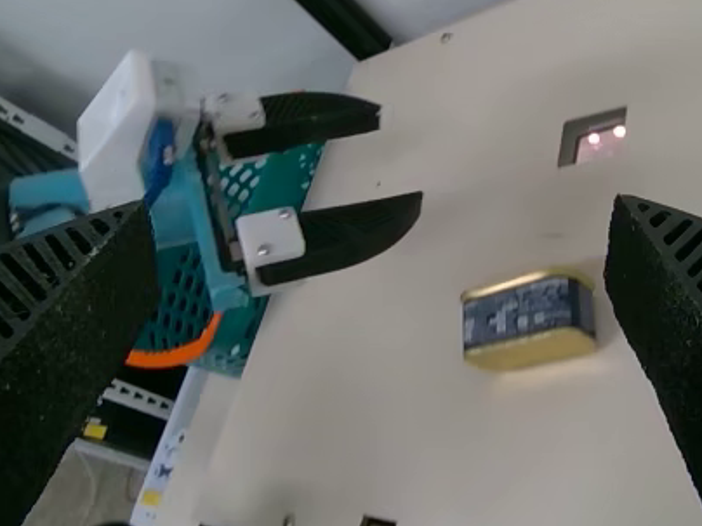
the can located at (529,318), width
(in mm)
68 mm
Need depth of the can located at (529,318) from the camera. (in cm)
47.8 cm
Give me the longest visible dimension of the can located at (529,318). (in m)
0.097 m
